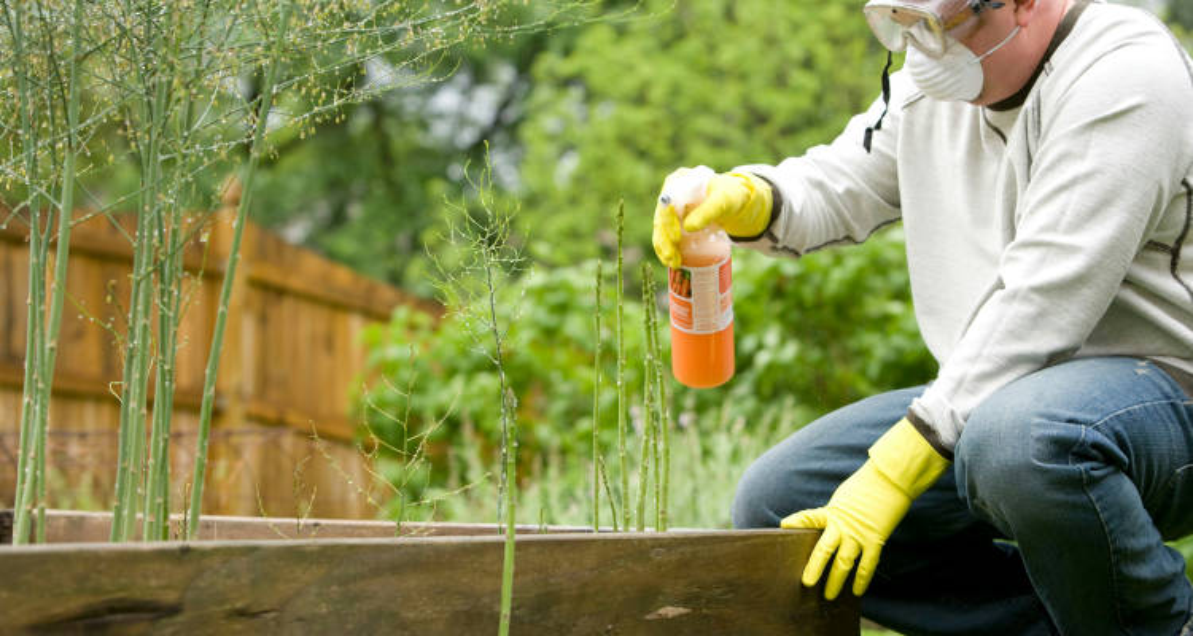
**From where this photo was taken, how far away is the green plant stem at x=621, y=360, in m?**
1.983 metres.

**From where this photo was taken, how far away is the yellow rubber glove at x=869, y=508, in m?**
1.977 metres.

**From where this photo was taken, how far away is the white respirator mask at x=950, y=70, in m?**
2.042 metres.

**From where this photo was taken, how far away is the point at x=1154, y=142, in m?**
1.934 metres.

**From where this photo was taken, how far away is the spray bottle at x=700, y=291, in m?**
2.209 metres.

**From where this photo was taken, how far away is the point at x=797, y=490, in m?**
2.279 metres.

